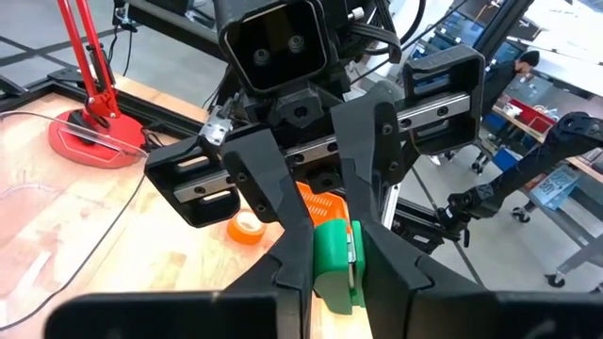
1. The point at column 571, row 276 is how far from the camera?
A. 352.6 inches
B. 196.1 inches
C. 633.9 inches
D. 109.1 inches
D.
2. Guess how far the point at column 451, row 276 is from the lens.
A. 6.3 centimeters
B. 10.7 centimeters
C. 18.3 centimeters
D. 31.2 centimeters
A.
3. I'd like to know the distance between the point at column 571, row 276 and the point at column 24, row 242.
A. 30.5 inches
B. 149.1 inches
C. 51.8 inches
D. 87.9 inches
B.
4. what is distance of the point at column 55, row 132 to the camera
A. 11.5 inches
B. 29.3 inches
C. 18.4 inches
C.
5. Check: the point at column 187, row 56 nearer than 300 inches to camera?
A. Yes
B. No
A.
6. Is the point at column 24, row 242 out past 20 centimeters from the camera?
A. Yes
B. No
A.
